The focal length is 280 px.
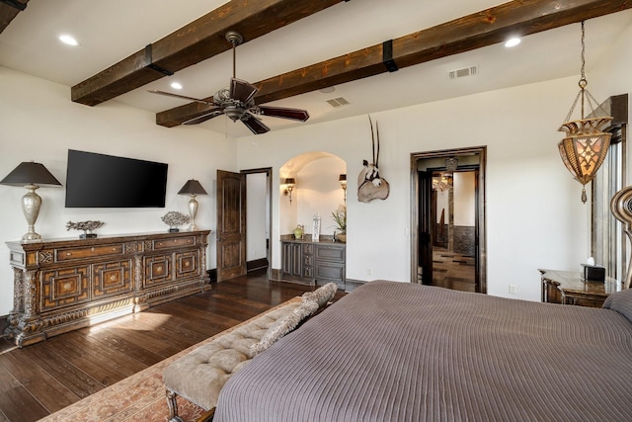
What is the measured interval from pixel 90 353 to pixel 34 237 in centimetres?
155

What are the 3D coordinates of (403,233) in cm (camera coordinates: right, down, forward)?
(139, 36, 443)

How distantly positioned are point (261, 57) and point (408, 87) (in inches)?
76.2

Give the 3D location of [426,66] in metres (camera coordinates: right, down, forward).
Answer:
(1.24, -1.63, 3.16)

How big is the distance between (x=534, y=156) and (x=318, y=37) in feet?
10.3

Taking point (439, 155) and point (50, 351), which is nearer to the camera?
point (50, 351)

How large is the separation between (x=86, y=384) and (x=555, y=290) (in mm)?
4263

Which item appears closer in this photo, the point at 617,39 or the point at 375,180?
the point at 617,39

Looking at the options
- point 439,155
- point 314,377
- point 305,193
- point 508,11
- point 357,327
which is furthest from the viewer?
point 305,193

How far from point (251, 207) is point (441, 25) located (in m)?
5.29

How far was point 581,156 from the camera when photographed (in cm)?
224

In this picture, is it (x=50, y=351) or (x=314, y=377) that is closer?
(x=314, y=377)

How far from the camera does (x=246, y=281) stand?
5629 mm

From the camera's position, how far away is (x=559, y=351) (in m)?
1.30

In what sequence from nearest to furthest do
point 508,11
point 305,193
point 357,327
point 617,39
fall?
point 357,327 → point 508,11 → point 617,39 → point 305,193

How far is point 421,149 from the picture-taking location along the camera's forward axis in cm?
432

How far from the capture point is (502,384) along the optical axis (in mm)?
1059

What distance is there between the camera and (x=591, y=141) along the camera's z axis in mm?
2197

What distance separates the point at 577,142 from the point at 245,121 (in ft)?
9.40

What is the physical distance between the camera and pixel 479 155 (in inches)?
156

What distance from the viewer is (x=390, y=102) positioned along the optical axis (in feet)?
13.9

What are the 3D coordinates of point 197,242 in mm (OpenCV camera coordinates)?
(-2086, 554, 4895)

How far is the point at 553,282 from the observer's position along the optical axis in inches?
104
